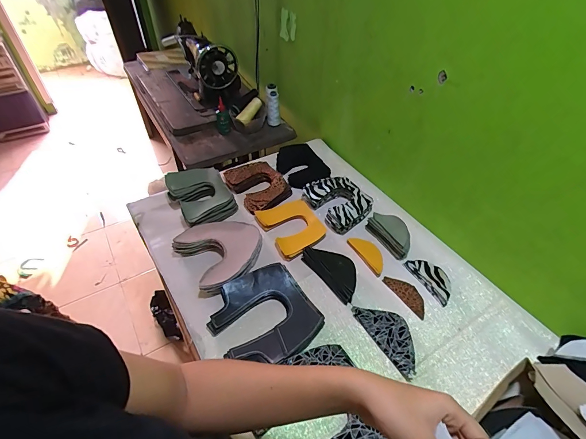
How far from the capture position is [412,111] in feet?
2.450

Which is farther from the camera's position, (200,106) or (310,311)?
(200,106)

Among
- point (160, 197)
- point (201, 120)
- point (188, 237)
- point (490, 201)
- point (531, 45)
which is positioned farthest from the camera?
point (201, 120)

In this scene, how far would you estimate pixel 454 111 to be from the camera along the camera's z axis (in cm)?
63.9

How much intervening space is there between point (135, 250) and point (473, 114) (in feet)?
5.389

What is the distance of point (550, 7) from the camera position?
0.468 metres

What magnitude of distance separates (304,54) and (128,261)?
1.332 metres

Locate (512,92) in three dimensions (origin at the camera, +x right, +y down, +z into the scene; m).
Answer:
(0.366, -0.211, 0.540)

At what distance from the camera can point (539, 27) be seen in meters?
0.484

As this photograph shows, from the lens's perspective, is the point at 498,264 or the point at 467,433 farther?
the point at 498,264

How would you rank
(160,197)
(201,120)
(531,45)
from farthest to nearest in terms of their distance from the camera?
1. (201,120)
2. (160,197)
3. (531,45)

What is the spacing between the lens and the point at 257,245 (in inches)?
28.39

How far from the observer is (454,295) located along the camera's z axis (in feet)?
2.234

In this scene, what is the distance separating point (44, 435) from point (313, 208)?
696mm

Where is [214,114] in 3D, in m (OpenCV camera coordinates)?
(-0.273, -0.362, 1.119)

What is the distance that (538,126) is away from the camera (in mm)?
527

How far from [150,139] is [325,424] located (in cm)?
248.9

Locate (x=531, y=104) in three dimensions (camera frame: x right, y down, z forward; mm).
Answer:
(387, -187, 526)

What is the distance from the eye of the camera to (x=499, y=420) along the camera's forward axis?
489 mm

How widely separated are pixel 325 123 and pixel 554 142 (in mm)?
667

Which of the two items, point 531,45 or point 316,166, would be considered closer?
point 531,45

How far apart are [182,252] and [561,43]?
2.515 ft

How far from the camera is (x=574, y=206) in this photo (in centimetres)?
52.5
